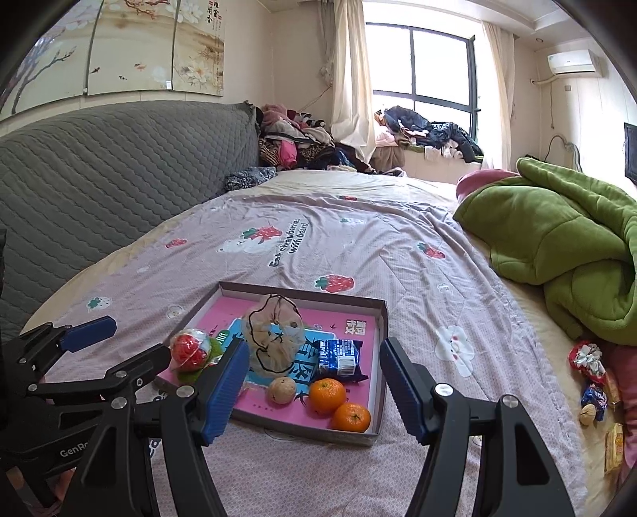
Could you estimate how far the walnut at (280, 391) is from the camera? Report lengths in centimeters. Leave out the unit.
24.6

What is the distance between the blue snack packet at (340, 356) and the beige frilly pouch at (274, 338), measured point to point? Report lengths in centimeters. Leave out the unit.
8.7

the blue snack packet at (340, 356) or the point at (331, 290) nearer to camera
blue snack packet at (340, 356)

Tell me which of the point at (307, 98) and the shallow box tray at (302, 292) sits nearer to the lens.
shallow box tray at (302, 292)

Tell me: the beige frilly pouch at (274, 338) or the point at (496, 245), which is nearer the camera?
beige frilly pouch at (274, 338)

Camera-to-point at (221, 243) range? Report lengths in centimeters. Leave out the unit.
61.5

